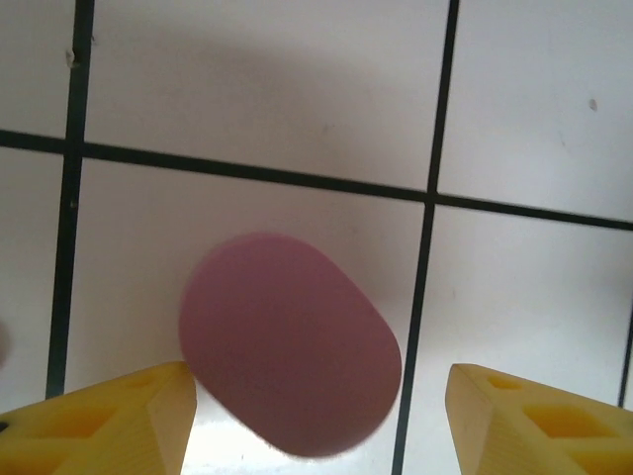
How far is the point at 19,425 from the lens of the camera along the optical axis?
6.4 cm

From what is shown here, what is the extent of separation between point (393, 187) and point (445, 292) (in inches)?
1.54

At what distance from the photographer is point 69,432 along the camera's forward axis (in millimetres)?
67

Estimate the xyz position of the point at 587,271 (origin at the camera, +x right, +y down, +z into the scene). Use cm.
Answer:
(10.2, 1.2, 14.5)

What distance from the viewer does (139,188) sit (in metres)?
0.10

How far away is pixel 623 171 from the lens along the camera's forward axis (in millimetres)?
146

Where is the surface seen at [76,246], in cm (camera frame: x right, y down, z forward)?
(-5.8, 0.2, 9.5)

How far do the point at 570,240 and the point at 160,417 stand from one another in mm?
144

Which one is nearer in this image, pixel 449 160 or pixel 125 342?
pixel 125 342

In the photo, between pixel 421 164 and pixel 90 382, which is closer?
pixel 90 382

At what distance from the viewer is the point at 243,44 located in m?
0.10

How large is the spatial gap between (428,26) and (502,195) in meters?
0.06

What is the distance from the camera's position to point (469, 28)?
122 millimetres

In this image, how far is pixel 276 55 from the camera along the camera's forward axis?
0.11m

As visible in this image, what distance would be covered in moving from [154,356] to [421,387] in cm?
8.3

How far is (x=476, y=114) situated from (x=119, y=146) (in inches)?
4.18

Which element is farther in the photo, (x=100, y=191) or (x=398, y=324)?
(x=398, y=324)

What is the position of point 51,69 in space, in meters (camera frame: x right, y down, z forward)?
(-0.062, -0.040, 0.091)

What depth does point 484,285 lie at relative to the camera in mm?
132

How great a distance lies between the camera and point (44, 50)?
0.09m

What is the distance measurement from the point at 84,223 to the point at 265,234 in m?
0.04
